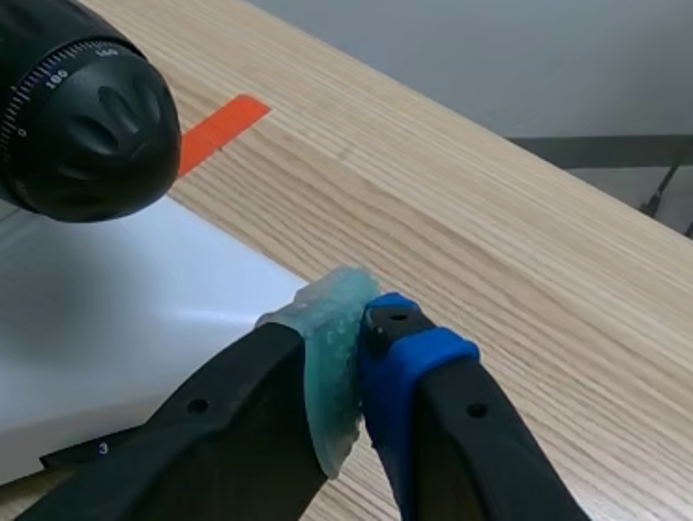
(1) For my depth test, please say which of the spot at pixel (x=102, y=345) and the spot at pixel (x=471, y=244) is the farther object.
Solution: Farther: the spot at pixel (x=471, y=244)
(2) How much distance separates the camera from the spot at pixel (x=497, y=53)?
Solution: Looks like 1.159 m.
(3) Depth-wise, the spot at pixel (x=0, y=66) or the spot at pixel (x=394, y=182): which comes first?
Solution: That's the spot at pixel (x=0, y=66).
